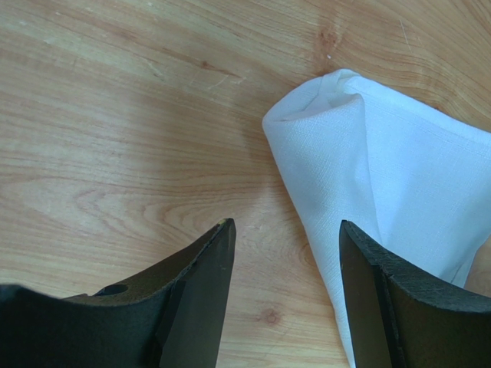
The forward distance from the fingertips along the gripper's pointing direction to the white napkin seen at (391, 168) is 70mm.
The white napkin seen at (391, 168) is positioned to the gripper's right.
